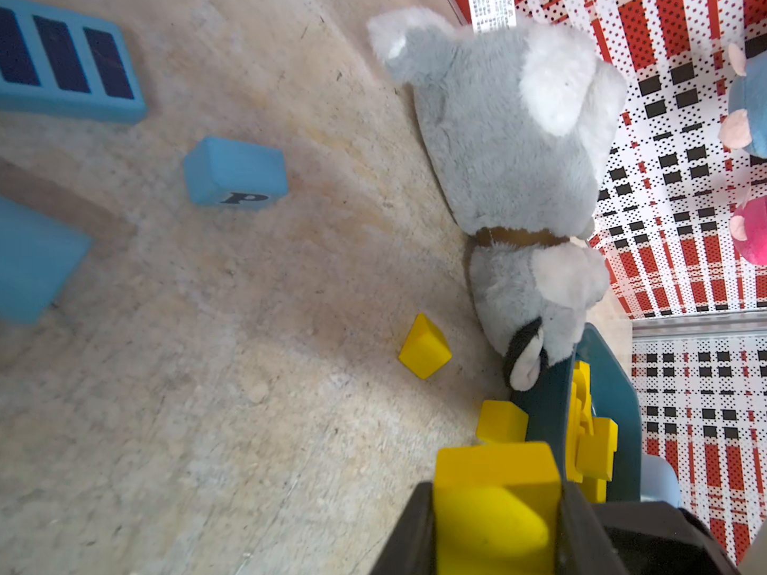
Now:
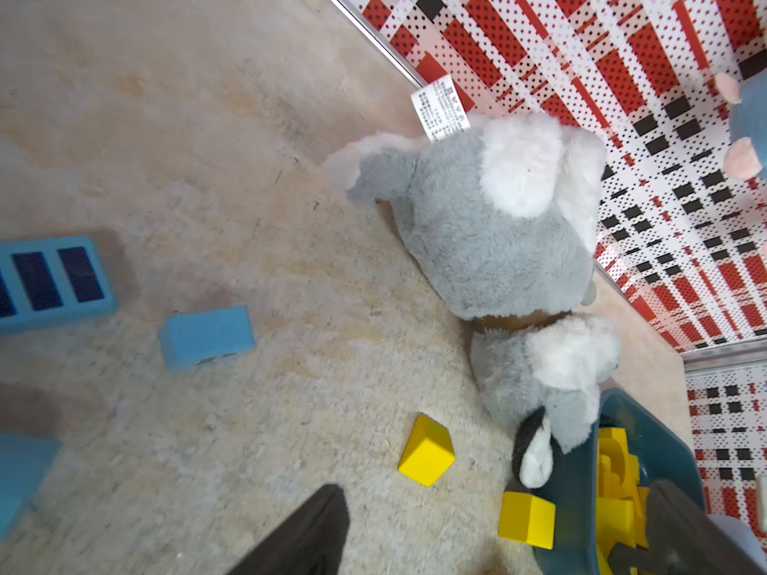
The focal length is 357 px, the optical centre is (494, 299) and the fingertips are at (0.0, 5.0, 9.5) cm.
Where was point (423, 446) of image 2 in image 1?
[424, 339]
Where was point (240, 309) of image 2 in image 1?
[276, 151]
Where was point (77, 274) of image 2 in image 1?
[105, 63]
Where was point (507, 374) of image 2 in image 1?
[512, 283]
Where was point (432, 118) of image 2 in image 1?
[481, 5]
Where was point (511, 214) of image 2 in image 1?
[541, 126]
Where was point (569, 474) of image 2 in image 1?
[548, 387]
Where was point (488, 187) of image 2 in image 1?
[526, 91]
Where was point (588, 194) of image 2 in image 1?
[607, 127]
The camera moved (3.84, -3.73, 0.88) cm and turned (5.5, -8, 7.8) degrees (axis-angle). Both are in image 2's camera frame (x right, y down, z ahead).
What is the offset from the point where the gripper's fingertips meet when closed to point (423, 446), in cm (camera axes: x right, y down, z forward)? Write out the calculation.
In image 1: (424, 339)
Lens distortion: small, but non-square pixels can throw off triangulation
Estimated depth ≈ 22.9 cm
Right of the camera ≈ -4.6 cm
Down from the camera ≈ 8.9 cm
From the fingertips = (right, down, depth) - fingertips = (-4.6, 8.9, 22.9) - (0.0, 5.0, 9.5) = (-4.6, 3.9, 13.4) cm
Would closing now pinch that exact spot? no
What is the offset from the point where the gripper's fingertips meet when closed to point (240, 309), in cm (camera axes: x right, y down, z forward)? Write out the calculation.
In image 1: (276, 151)
Lens distortion: small
Corrected for the turn = (276, 151) rotated by (-5.5, 8, -7.8) degrees = (331, 223)
Parallax in x = 331 - 240 = 91 px
Pixels from centre = 331 - 494 = -163 px
Depth = (focal length × move right - pixels from centre × move ahead) / parallax = (357 × 3.84 - (-163) × 0.88) / 91 = (1370.88 - (-143.44)) / 91 = 1514.32 / 91 = 16.6 cm
Right of the camera = (x - centre x) × depth / focal length = (240 - 494) × 16.6 / 357 = -11.8 cm
Down from the camera = (y - centre y) × depth / focal length = (309 - 299) × 16.6 / 357 = 0.5 cm
From the fingertips = (right, down, depth) - fingertips = (-11.8, 0.5, 16.6) - (0.0, 5.0, 9.5) = (-11.8, -4.5, 7.1) cm
Would closing now pinch that exact spot? no
